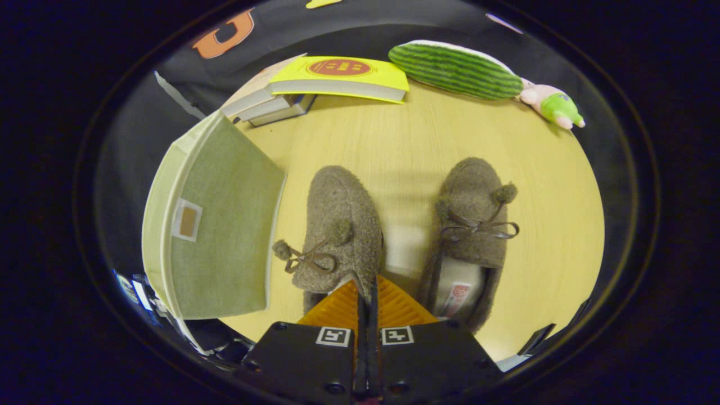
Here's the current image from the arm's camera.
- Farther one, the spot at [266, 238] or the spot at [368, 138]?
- The spot at [368, 138]
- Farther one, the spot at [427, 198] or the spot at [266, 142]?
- The spot at [266, 142]
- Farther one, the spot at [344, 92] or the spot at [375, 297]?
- The spot at [344, 92]
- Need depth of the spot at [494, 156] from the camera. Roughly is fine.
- ~23 cm
